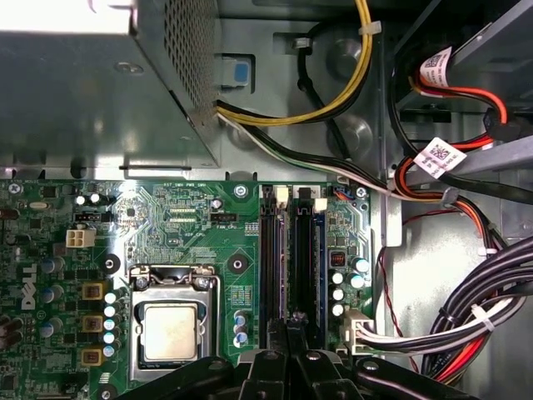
Operator: Does the square silver processor socket at (169, 339) have a width larger than 0.01 m? Write 1 for yes and 0 for no.
Robot: 1
Operator: The big green motherboard at (132, 279) and the square silver processor socket at (169, 339): distance (m)?
Robot: Just about 0.041 m.
Operator: What's the depth to the big green motherboard at (132, 279) (m)?
Robot: Approximately 0.191 m.
